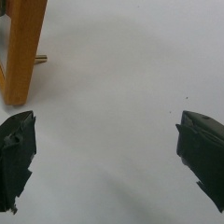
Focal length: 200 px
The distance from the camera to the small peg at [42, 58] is 244 mm.
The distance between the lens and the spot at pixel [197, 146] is 86 mm.
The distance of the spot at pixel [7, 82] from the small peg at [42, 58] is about 80 mm.
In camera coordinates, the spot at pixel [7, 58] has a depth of 164 mm.
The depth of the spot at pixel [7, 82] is 175 mm.
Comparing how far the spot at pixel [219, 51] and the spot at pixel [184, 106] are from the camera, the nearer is the spot at pixel [184, 106].
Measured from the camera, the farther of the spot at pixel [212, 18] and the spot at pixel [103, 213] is the spot at pixel [212, 18].
